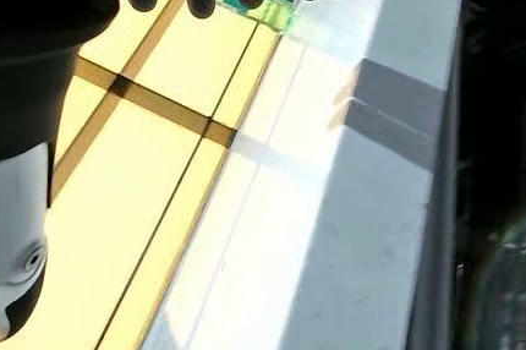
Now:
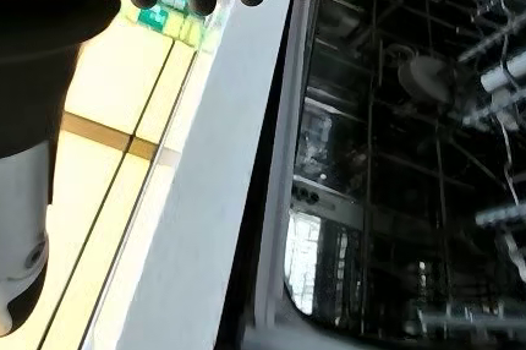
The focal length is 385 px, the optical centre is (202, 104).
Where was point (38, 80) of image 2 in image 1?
on the gripper
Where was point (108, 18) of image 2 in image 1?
on the gripper
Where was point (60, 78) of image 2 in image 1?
on the gripper
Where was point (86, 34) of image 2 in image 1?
on the gripper
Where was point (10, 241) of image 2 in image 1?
on the gripper
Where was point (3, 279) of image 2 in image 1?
on the gripper
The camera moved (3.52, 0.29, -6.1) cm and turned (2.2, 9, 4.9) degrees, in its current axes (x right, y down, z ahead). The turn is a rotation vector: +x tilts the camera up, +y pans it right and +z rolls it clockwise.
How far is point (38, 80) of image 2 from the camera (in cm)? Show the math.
Same point in image 1: it moves with the camera, so can't triangulate
Depth by eye ~ 6.2 cm
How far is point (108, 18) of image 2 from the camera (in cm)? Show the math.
Same point in image 1: it moves with the camera, so can't triangulate
Depth by eye ~ 6.6 cm
